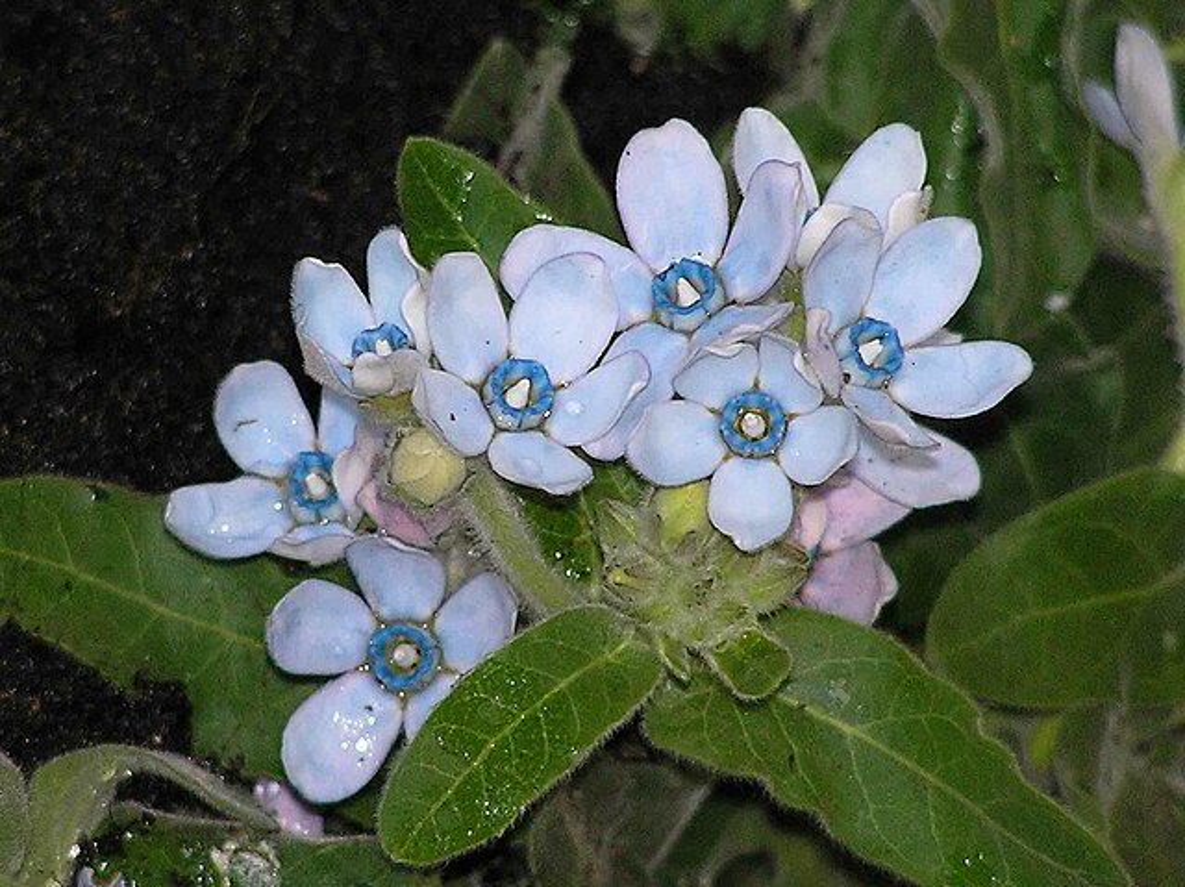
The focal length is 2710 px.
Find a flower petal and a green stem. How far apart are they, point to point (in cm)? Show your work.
Flower petal: at (580, 241), depth: about 27.5 cm
Green stem: at (515, 545), depth: about 27.9 cm
Offset across the image: about 3.2 cm
Depth offset = 27.9 - 27.5 = 0.4 cm
Straight-line distance = sqrt(offset across the image^2 + depth offset^2) = sqrt(3.2^2 + 0.4^2) = 3.2 cm
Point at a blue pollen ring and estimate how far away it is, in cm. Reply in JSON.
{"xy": [519, 395], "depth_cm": 26.9}
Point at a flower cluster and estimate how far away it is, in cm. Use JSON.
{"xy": [587, 384], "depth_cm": 26.9}
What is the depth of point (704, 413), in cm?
26.7
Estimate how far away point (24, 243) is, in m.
0.310
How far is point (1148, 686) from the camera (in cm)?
31.5
